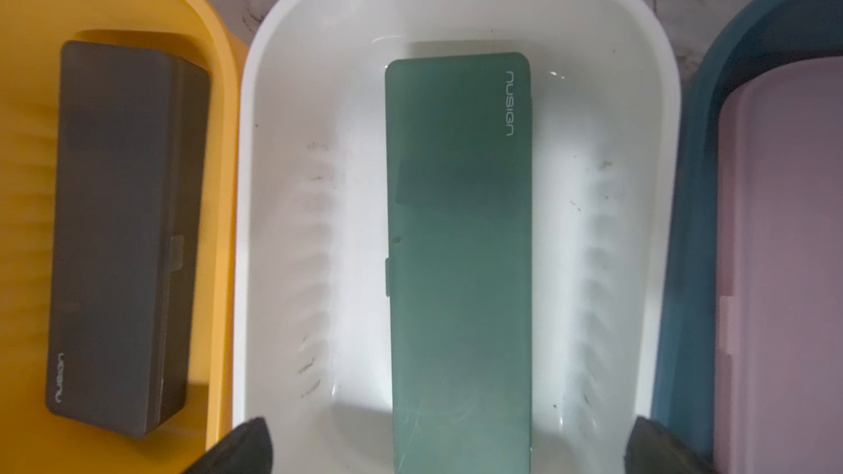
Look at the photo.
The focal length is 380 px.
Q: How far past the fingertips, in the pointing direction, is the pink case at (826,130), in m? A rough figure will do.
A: Still 0.10m.
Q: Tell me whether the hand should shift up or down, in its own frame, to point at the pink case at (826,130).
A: The gripper should go up.
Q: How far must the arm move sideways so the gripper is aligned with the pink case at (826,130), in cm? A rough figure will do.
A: It comes to 16cm right.
